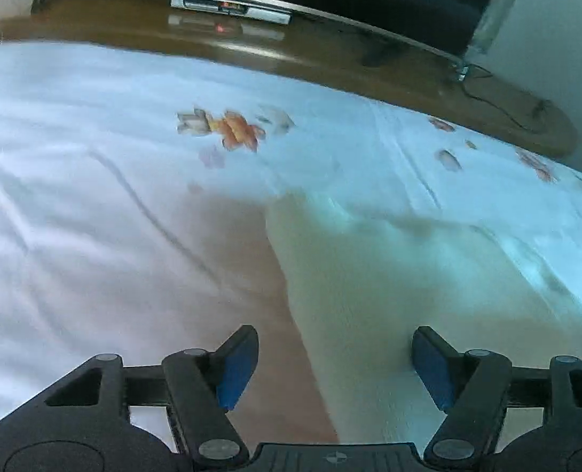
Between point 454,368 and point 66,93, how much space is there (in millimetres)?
308

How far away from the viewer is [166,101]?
0.934 ft

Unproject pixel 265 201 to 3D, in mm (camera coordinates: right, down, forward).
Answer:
(-15, -19, 226)

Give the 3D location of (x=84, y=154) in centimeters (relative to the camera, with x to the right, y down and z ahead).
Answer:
(-12.5, -4.8, 21.3)

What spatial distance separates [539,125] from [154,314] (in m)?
1.113

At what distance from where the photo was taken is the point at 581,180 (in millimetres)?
452

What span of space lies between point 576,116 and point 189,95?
1.290 meters

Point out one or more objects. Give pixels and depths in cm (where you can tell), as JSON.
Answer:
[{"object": "small cream-white garment", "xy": [417, 286]}, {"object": "small set-top box", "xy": [229, 9], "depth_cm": 72.6}, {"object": "flowered bed sheet", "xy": [69, 217], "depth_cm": 17.7}, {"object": "brown wooden cabinet", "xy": [283, 50], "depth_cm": 74.9}]

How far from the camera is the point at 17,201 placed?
0.567 ft

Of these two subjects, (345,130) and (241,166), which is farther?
(345,130)

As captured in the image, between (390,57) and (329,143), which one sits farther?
(390,57)

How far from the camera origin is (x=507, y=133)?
2.521 ft

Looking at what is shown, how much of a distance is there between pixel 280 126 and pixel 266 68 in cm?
45.4

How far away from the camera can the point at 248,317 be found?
0.167 metres

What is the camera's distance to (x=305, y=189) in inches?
9.57

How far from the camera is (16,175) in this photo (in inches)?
7.27

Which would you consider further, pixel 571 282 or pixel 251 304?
pixel 571 282

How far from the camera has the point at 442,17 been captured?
2.300ft
